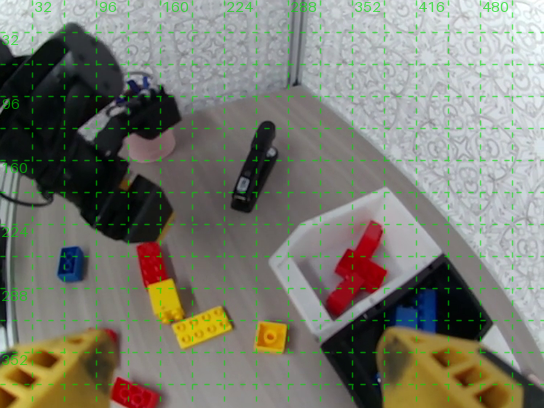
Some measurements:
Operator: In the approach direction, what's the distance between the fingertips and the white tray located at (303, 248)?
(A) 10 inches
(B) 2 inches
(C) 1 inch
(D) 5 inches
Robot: A
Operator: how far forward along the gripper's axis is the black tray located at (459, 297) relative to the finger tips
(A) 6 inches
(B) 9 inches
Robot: A
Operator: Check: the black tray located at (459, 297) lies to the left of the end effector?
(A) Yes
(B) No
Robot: B
